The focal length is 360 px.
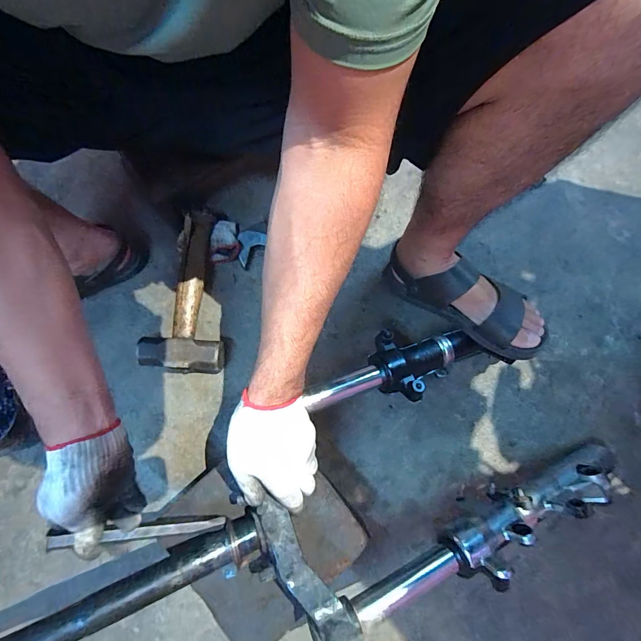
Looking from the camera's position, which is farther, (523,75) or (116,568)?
(116,568)

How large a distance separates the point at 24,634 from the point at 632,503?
2.588 feet

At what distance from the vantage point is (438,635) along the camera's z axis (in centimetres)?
51.5

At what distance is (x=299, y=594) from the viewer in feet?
1.23

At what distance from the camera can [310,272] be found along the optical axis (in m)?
0.29

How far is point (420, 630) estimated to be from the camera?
51.5cm

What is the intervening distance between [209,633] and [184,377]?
0.36 metres

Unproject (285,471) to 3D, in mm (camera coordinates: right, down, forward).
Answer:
(-36, 154, 371)

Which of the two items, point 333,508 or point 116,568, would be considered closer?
point 333,508

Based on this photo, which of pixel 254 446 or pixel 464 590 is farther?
pixel 464 590

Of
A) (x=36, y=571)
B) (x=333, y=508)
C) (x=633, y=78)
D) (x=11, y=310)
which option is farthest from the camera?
(x=36, y=571)

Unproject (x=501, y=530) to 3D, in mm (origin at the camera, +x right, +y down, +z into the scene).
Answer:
(223, 258, 445)

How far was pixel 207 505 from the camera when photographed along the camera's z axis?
17.41 inches

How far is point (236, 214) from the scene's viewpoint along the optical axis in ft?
2.15

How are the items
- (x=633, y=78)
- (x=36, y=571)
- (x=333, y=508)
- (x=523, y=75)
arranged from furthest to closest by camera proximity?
(x=36, y=571) → (x=333, y=508) → (x=523, y=75) → (x=633, y=78)

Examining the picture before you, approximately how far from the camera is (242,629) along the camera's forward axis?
1.371 feet

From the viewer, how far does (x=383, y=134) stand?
252 mm

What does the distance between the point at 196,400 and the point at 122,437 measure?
0.646 ft

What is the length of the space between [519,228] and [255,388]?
586 mm

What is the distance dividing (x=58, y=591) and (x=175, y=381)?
325 millimetres

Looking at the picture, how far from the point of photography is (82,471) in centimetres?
33.8

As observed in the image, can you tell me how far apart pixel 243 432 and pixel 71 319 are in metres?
0.20

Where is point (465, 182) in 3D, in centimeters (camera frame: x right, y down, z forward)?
(12.8, -12.2, 31.9)
